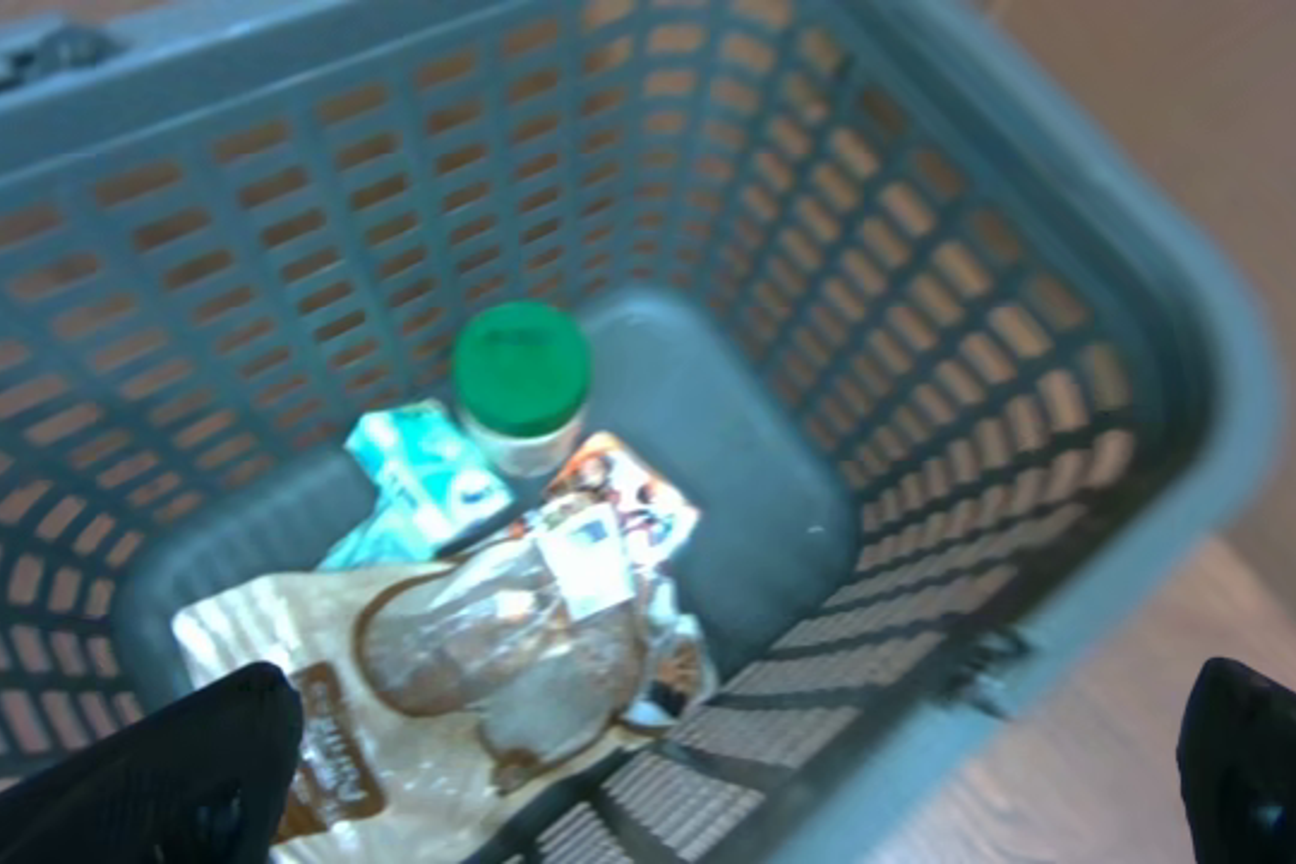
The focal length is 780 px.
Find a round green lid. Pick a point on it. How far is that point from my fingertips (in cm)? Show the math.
Where the fingertips would meet: pixel (705, 710), depth ≈ 9.5 cm
Round green lid: pixel (522, 346), depth ≈ 38.5 cm
Ahead = object depth − fingertip depth = 38.5 − 9.5 = 29.0 cm
Right of the fingertips ≈ -9.3 cm
Down from the fingertips ≈ -7.7 cm
Total distance = √(ahead² + right² + down²) = √(29.0² + (-9.3)² + (-7.7)²) = 31.4 cm
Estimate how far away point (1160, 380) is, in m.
0.263
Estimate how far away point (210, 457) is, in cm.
36.8
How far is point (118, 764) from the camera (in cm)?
6.7
